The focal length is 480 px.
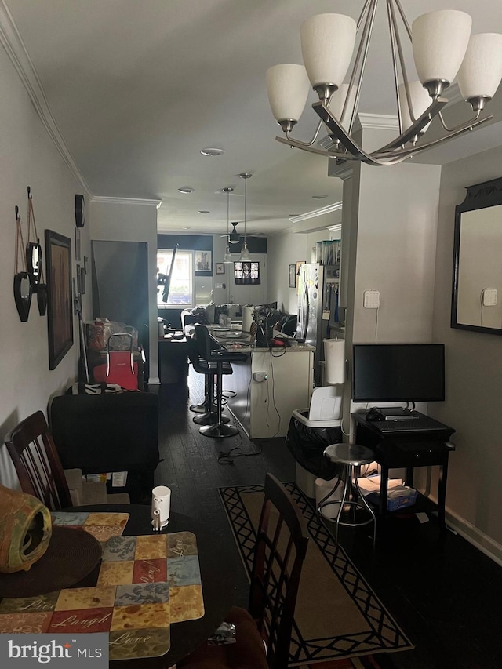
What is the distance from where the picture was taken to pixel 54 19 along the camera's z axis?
73.7 inches

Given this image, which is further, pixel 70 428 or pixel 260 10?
pixel 70 428

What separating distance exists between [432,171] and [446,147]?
0.41 m

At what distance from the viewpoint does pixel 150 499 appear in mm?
3066

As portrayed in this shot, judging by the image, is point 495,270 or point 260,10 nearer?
point 260,10

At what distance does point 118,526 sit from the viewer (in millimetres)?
1646

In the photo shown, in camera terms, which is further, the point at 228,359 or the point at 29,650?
the point at 228,359

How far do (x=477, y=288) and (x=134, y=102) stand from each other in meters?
2.26

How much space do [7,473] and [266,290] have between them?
31.9 feet

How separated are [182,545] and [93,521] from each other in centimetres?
35

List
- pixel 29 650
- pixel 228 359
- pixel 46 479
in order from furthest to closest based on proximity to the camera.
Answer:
pixel 228 359
pixel 46 479
pixel 29 650

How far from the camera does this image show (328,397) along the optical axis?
3.23 metres

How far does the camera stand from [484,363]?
2.74 m

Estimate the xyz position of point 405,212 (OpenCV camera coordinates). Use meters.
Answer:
(0.99, -0.79, 3.06)

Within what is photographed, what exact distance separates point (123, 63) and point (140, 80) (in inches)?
7.8

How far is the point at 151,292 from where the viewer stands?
649 cm

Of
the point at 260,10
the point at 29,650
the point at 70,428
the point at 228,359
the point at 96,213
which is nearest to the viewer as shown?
the point at 29,650

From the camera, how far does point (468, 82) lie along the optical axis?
4.28 feet

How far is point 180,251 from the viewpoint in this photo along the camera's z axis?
37.1 feet

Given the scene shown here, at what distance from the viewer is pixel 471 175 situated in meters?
2.83

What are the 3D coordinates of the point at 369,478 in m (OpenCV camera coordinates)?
(0.87, 1.06, 3.49)

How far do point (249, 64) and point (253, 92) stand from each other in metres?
0.34

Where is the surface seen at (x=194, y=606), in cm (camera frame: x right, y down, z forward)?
(-15, 72, 127)
